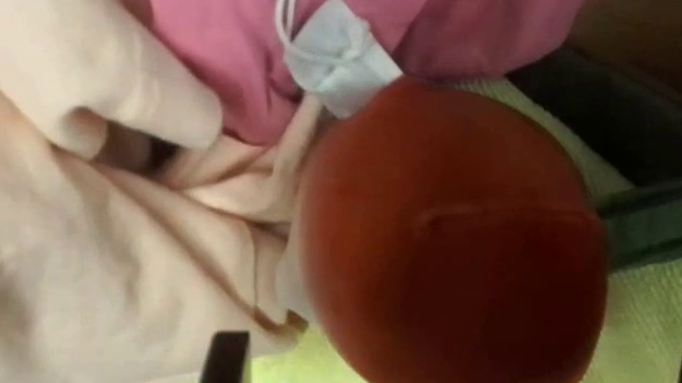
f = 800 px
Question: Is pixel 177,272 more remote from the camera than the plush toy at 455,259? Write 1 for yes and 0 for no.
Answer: 1

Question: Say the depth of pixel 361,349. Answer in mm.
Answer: 170 mm, roughly.

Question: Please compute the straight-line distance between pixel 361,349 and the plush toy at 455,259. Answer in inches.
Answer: 1.2 in

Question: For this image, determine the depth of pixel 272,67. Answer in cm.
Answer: Maybe 18.2 cm.

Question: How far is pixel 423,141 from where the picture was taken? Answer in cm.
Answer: 17.0 cm, roughly.

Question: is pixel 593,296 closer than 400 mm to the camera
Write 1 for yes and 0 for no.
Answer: 1

